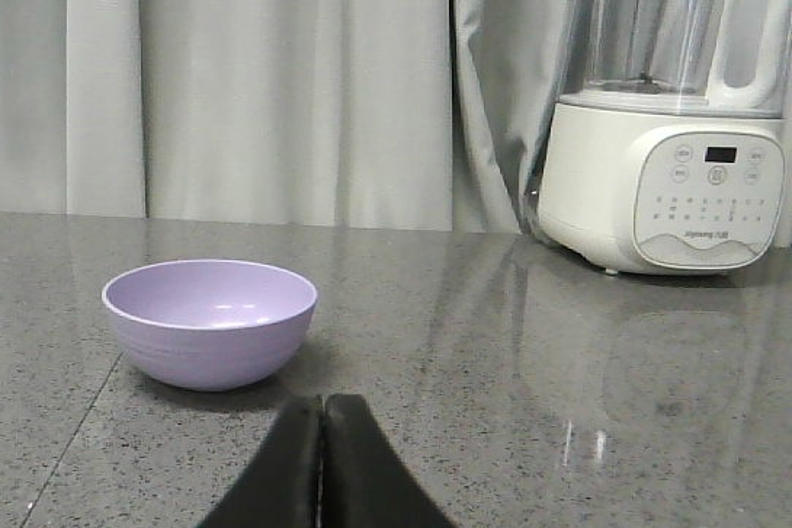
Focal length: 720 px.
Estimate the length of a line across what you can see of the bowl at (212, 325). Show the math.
Real span ≈ 11.6 cm
Endpoints: (111, 325), (308, 325)
Span in pixels = 308 - 111 = 197 px
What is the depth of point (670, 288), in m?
0.717
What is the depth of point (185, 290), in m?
0.510
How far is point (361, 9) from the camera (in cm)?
85.0
